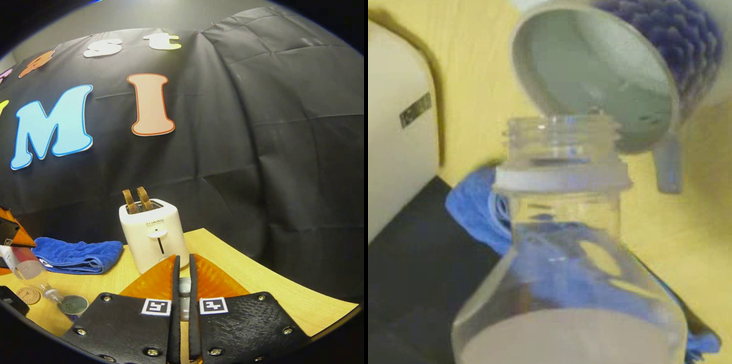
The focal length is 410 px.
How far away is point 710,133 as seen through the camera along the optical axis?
19.4 cm

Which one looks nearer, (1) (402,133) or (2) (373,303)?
(1) (402,133)

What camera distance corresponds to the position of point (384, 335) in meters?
0.386

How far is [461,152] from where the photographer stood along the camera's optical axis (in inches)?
16.11

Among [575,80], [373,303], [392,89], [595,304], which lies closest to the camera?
[595,304]

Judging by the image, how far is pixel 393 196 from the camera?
370 millimetres

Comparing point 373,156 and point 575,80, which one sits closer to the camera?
point 575,80

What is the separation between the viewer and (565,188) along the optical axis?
9.2 cm

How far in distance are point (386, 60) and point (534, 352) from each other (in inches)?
10.76

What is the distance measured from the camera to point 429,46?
0.965 feet

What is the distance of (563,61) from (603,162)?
0.074 m

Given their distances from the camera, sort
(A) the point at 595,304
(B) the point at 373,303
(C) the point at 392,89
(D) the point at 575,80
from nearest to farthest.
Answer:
(A) the point at 595,304 → (D) the point at 575,80 → (C) the point at 392,89 → (B) the point at 373,303

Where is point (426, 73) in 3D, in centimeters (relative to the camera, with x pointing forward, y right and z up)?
(29.9, -9.8, 10.0)

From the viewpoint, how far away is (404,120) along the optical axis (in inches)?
12.07

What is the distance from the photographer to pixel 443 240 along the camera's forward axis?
0.450m

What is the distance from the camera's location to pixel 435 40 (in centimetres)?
28.3

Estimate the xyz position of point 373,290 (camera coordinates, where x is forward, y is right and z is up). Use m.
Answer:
(0.400, -0.199, -0.132)

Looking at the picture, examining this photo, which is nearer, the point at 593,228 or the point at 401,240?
the point at 593,228

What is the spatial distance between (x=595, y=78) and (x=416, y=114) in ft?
0.670

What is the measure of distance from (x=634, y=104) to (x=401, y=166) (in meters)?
0.258

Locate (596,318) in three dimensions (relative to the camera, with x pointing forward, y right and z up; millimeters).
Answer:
(87, 11, -36)

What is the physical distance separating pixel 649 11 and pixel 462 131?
291mm

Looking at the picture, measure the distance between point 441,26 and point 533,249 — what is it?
236 millimetres
